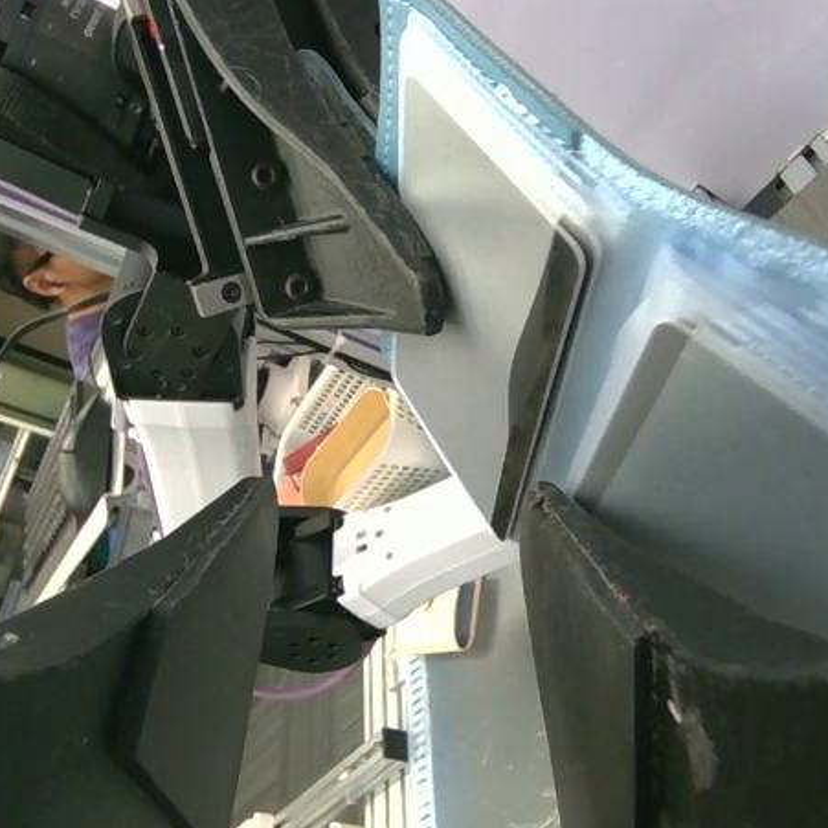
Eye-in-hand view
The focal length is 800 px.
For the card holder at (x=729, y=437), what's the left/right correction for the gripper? 4.7 cm to the right or so.
